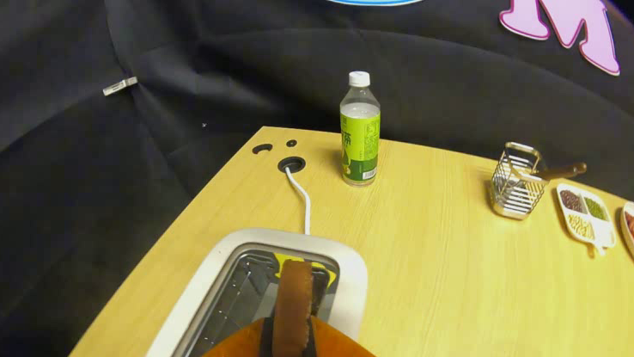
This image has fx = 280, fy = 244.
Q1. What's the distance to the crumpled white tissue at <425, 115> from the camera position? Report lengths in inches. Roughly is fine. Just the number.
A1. No crumpled white tissue in this image

Q2. Point to a wooden table.
A2. <465, 277>

Q3. Locate a bottle with one point.
A3. <359, 131>

Q4. How far is the surface at <289, 316> from the surface at <387, 195>? Report lengths in inches. Roughly is fine. Just the number.
A4. 15

